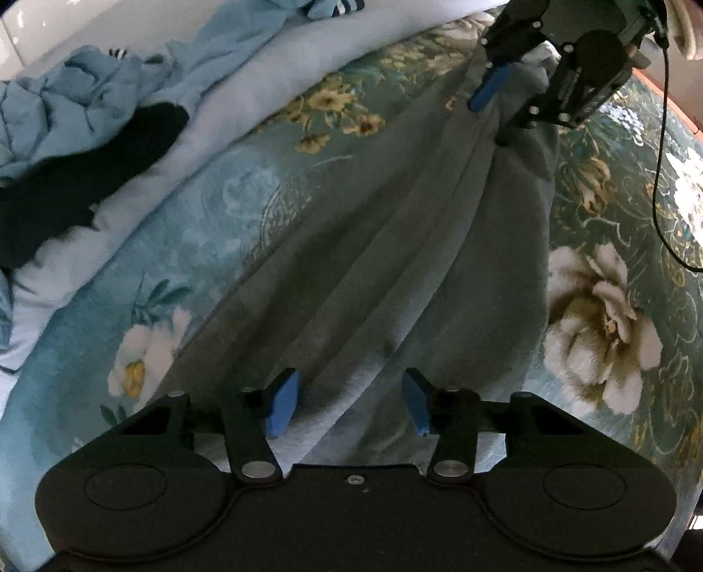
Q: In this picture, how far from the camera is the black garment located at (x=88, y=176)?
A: 183 mm.
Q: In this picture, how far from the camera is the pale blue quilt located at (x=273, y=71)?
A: 267 mm.
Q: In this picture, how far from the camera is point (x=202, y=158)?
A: 258 mm.
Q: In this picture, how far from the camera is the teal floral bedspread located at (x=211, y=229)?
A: 248 mm.
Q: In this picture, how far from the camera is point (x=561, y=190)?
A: 269 mm.
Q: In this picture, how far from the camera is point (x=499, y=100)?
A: 289 mm.
